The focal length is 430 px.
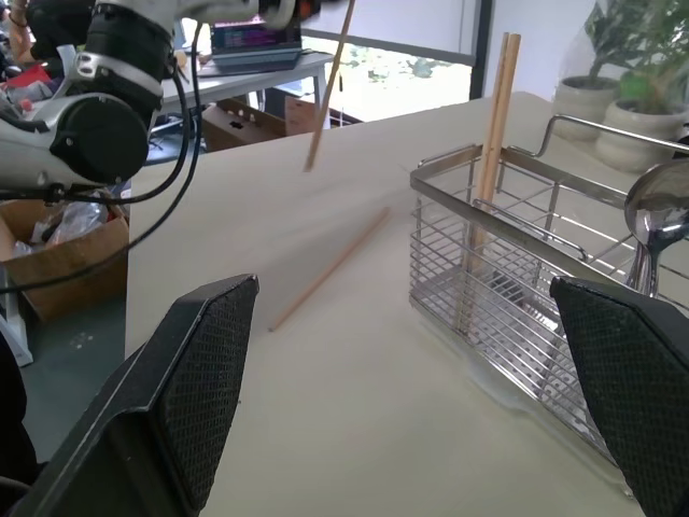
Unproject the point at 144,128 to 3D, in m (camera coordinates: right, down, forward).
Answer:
(-0.142, -0.095, 0.309)

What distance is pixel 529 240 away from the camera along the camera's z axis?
219 millimetres

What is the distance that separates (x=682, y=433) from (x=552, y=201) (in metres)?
0.264

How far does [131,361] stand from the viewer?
64mm

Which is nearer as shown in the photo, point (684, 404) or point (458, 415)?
point (684, 404)

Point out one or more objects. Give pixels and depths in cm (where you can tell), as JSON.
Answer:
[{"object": "metal spoon", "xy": [659, 210], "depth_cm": 20.9}, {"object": "cardboard box", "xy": [66, 248]}]

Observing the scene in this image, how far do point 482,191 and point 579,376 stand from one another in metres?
0.233

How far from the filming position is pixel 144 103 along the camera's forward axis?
1.040 feet

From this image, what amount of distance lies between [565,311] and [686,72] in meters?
0.661

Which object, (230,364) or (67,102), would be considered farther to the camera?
(67,102)

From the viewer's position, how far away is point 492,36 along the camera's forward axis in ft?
3.330

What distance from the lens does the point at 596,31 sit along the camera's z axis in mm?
587

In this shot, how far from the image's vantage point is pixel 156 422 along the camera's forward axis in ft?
0.187

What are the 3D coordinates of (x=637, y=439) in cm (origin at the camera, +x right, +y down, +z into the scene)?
(5.1, 3.1, 7.1)

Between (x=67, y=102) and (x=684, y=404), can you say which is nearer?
(x=684, y=404)

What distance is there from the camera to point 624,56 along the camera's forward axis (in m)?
0.546

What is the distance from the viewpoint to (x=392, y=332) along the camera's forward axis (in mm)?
366

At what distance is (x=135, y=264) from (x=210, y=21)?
0.265 m
